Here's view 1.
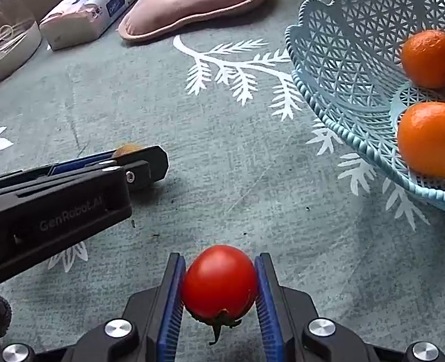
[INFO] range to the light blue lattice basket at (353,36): 0.196 m
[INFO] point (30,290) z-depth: 0.169 m
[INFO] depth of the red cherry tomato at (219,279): 0.103 m
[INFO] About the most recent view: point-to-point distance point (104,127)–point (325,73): 0.167 m
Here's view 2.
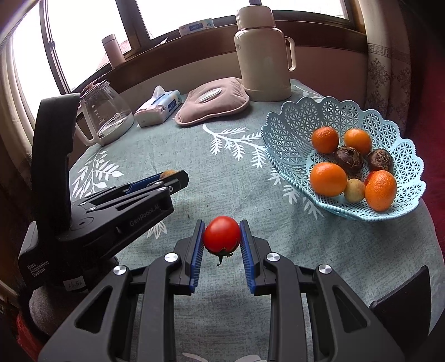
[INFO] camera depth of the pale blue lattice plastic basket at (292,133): 0.220 m
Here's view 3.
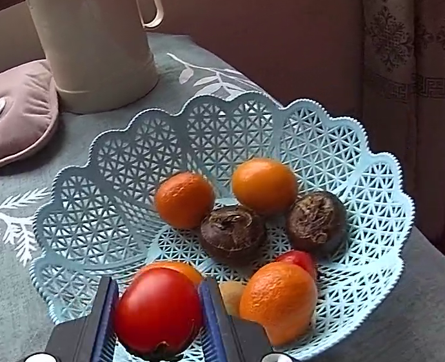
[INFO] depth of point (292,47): 0.839 m
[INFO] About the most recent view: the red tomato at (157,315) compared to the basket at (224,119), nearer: The red tomato
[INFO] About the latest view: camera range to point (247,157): 0.302 m
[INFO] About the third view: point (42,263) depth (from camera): 0.198 m
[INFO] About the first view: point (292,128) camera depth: 0.194 m
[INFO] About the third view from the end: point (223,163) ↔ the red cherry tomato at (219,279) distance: 0.099 m
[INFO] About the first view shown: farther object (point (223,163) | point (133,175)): Point (223,163)
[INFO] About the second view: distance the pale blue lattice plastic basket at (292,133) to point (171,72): 0.549 m
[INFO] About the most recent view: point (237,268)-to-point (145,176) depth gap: 0.048 m
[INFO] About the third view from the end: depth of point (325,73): 0.175 m
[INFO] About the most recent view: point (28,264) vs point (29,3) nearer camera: Point (28,264)
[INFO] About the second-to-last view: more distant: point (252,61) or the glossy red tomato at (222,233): Point (252,61)
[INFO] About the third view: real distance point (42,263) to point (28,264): 0.077 m
